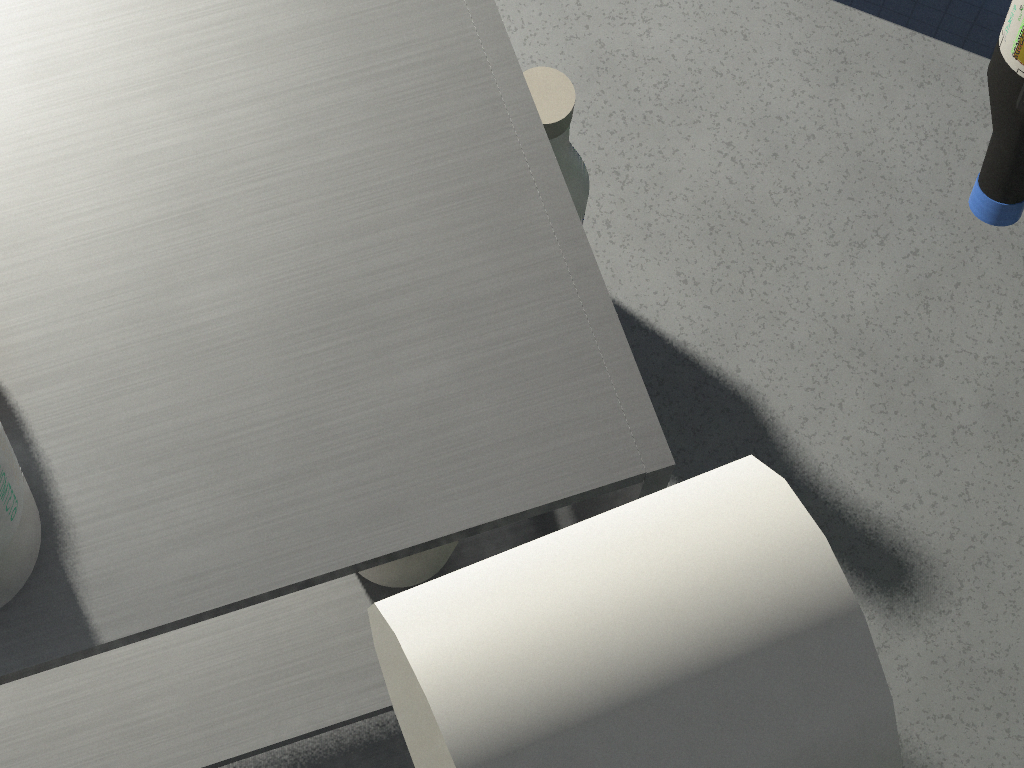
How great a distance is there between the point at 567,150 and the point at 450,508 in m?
0.390

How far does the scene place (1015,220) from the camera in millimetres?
1258

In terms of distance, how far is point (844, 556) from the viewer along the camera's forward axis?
1.234 m

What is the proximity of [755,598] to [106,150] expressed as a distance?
357 mm

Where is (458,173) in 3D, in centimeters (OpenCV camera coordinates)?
(-1.9, -7.3, 79.5)

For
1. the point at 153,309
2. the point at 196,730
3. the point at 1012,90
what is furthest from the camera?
the point at 1012,90

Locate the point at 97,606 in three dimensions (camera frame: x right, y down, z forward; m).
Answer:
(-0.133, 0.071, 0.733)

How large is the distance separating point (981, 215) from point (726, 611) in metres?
0.780

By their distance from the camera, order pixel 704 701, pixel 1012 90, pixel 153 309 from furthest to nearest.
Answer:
pixel 1012 90 → pixel 153 309 → pixel 704 701

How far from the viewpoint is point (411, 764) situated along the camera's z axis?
117.0cm

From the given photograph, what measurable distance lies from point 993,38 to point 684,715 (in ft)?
3.170

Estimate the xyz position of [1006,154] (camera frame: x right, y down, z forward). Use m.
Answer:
(0.263, -0.122, 1.218)

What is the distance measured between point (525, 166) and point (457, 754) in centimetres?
33.4

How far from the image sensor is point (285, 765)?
116.6 centimetres

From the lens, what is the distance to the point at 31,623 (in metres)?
0.730

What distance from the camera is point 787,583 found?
522 mm

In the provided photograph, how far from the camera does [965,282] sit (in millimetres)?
1296

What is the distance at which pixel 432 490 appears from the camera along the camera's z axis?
75.4 cm

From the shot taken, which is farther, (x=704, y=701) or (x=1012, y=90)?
(x=1012, y=90)

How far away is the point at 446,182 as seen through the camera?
31.25 inches

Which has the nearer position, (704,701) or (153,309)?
(704,701)

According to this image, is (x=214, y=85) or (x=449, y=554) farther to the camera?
(x=449, y=554)

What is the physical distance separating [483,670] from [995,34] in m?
0.973
